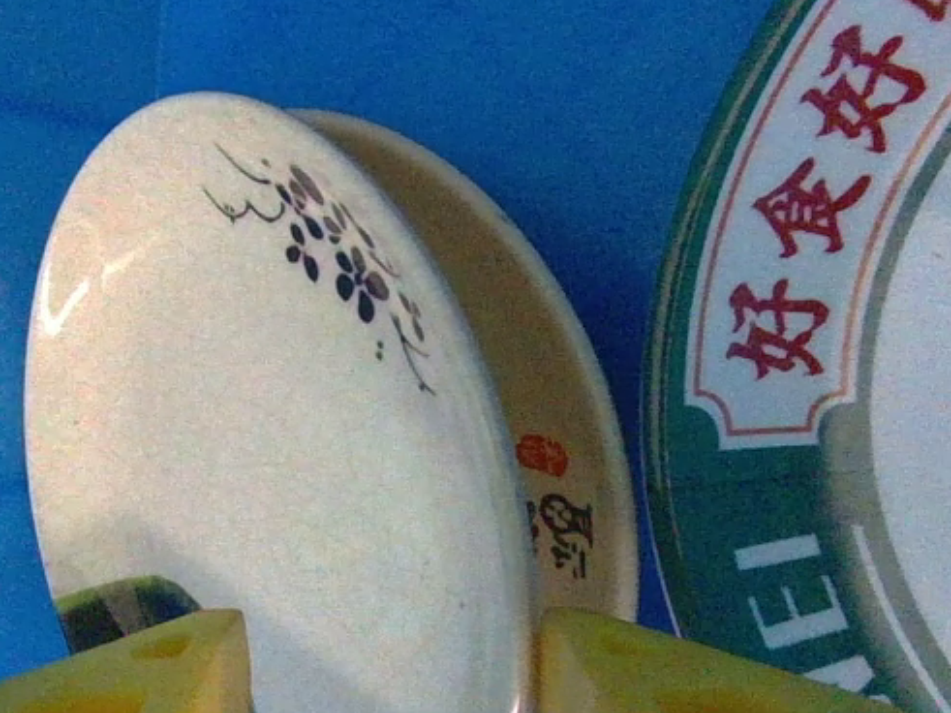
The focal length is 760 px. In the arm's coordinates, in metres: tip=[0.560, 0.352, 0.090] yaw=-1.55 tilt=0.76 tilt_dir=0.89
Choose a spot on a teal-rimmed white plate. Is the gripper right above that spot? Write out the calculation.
Teal-rimmed white plate: at (727, 553)
Where the gripper would land: (537, 571)
Error right in the image: about 0.031 m
Error up in the image: about 0.008 m
Image right, in the arm's axes = (cos(yaw), sin(yaw)) = (cos(-1.55), sin(-1.55)) = (0.021, -1.000)
Image up, in the arm's axes = (-sin(yaw), cos(yaw)) = (1.000, 0.021)
Move = error right * image right + error up * image up = 0.031 * (0.021, -1.000) + 0.008 * (1.000, 0.021) = (0.009, -0.031) m
Goal = tip + move = (0.560, 0.352) + (0.009, -0.031) = (0.569, 0.321) m
Length of the move = sqrt(0.009^2 + (-0.031)^2) = 0.032 m
Lined up (within 0.02 m)? 0.032 >= 0.02, so no
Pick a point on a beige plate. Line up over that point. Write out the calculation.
Beige plate: at (533, 359)
Where the gripper would land: (537, 571)
Error right in the image: about 0.002 m
Error up in the image: about 0.036 m
Image right, in the arm's axes = (cos(yaw), sin(yaw)) = (cos(-1.55), sin(-1.55)) = (0.021, -1.000)
Image up, in the arm's axes = (-sin(yaw), cos(yaw)) = (1.000, 0.021)
Move = error right * image right + error up * image up = 0.002 * (0.021, -1.000) + 0.036 * (1.000, 0.021) = (0.036, -0.001) m
Goal = tip + move = (0.560, 0.352) + (0.036, -0.001) = (0.596, 0.351) m
Length of the move = sqrt(0.036^2 + (-0.001)^2) = 0.036 m
Lined up to begin with (within 0.02 m)? 0.036 >= 0.02, so no
